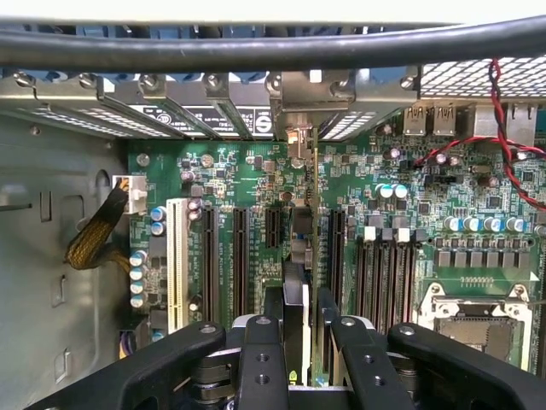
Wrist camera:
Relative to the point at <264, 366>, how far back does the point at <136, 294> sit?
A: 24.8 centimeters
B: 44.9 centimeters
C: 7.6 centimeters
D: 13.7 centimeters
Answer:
D
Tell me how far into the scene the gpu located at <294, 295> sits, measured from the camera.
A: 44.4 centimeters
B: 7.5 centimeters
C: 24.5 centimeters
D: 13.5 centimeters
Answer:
D
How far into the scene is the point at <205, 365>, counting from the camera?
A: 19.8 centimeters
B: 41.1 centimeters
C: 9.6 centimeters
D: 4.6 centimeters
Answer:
C
